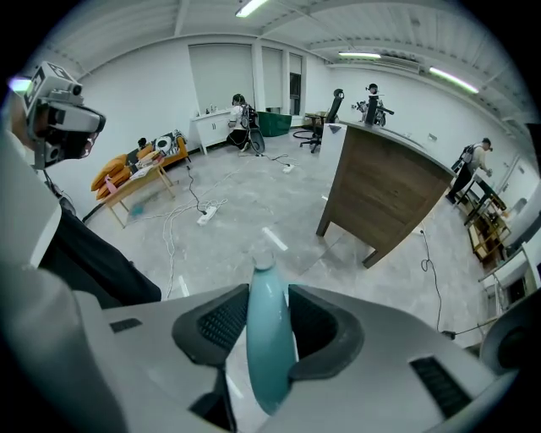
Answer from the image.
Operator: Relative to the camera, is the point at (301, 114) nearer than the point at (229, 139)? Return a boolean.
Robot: False
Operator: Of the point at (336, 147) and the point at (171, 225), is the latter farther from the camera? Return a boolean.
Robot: False
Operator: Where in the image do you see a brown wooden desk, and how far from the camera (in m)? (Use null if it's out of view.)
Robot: (380, 190), 0.44 m
